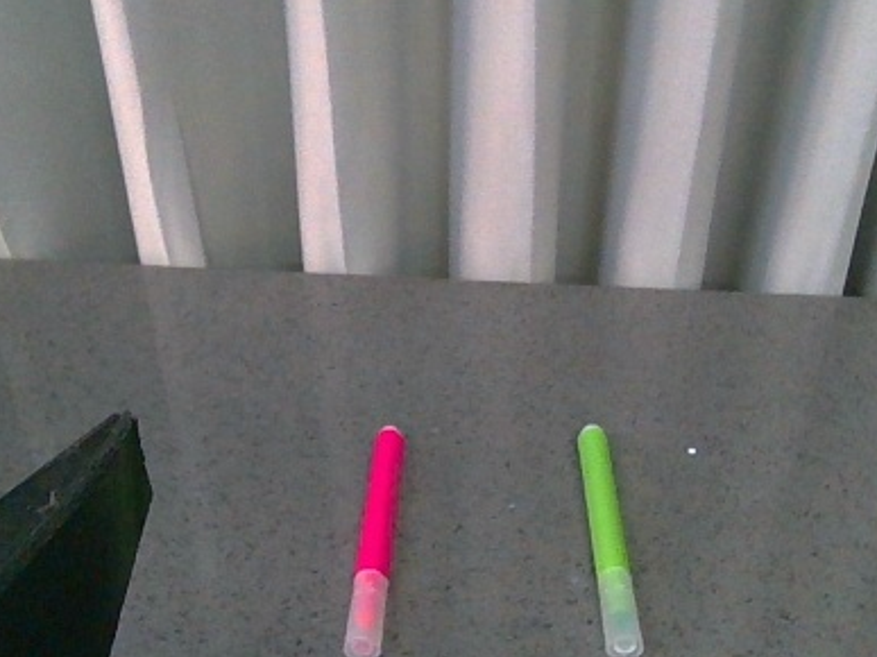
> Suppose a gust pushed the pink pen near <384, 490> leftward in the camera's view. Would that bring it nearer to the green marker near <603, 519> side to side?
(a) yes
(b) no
(b)
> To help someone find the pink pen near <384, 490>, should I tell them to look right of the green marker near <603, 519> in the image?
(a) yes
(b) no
(b)
